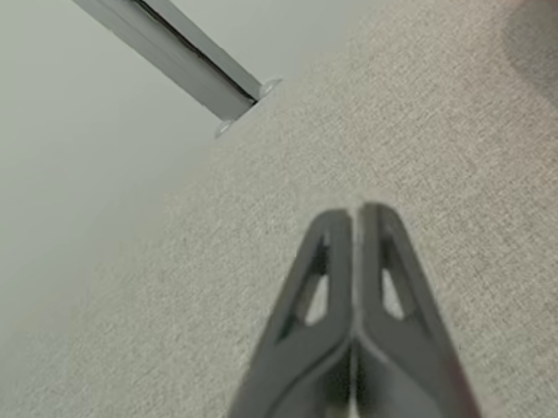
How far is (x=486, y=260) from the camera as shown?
0.776 feet

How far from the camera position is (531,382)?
0.647ft

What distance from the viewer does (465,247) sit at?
0.25 m

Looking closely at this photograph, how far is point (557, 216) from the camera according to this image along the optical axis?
0.736 feet
